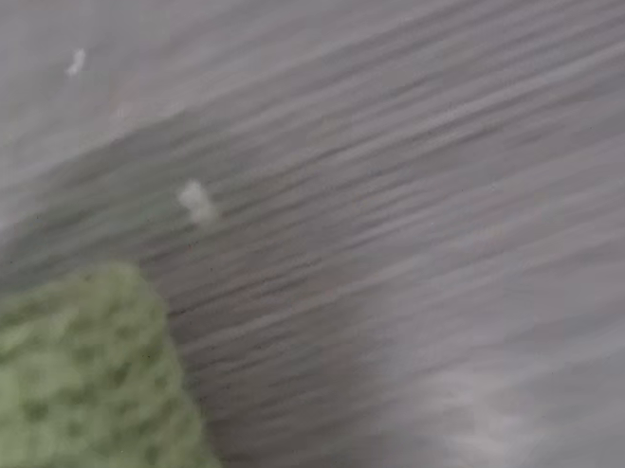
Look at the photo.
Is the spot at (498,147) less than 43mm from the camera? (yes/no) No.
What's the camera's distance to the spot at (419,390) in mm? 101
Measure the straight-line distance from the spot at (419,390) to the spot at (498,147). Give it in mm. 37
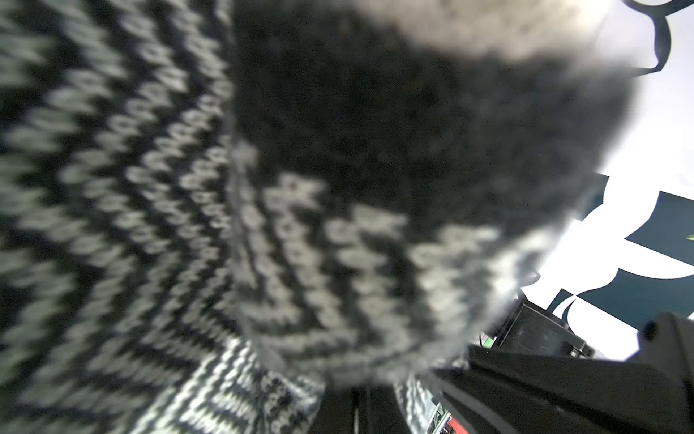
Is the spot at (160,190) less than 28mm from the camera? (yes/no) No.
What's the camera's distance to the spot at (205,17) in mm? 55
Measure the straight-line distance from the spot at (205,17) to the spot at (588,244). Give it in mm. 700
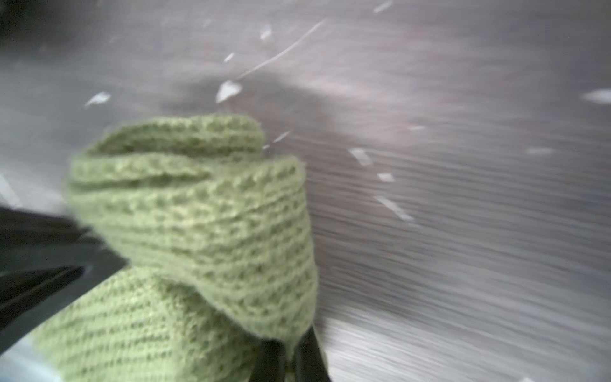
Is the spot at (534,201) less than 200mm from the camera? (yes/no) Yes.
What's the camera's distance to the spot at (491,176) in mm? 81
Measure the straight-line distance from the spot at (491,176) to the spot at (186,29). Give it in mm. 138
